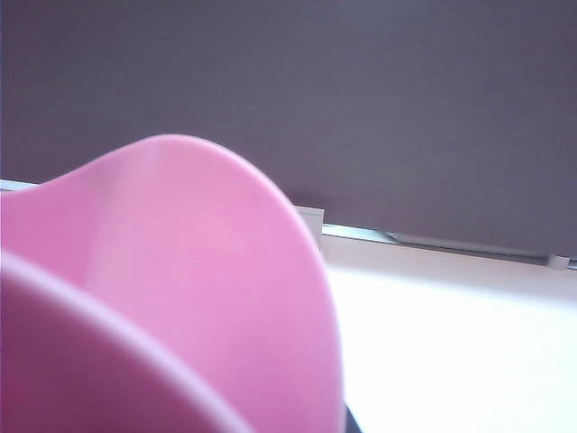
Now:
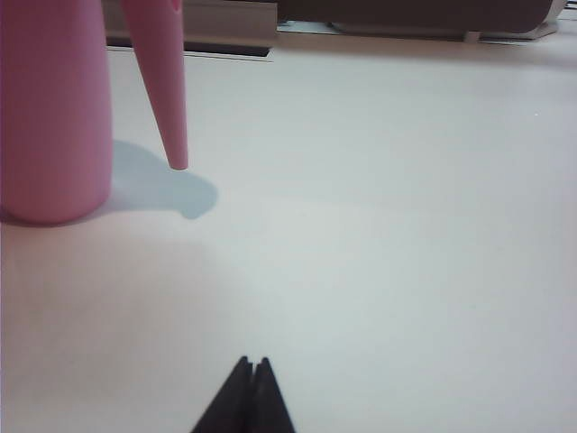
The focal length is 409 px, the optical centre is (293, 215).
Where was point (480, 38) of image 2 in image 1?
[568, 264]
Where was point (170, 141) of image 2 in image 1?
out of view
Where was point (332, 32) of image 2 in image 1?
[384, 240]
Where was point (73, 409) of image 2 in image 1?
out of view
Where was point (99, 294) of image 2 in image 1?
out of view
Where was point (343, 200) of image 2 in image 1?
out of view
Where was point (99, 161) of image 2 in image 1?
out of view
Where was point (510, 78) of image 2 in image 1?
out of view
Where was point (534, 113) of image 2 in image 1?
out of view
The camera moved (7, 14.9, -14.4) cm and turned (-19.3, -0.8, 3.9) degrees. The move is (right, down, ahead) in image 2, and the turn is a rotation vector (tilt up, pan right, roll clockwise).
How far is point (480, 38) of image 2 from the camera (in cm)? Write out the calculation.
Match in image 1: (568, 264)
Lens distortion: small
With the camera's turn undone = (568, 264) rotated by (19.3, 0.8, -3.9) degrees = (581, 104)
Shift in x = 581 - 480 = 101 px
Pixels from centre = 581 - 293 = 288 px
Depth = (focal length · move right - pixels from centre · move ahead) / shift = (409 · 7 - 288 · (-14.4)) / 101 = (2863 - (-4147.2)) / 101 = 7010.2 / 101 = 69.4 cm
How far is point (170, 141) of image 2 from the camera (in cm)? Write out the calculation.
Match in image 1: out of view, so can't triangulate
Estimated depth ≈ 26.9 cm
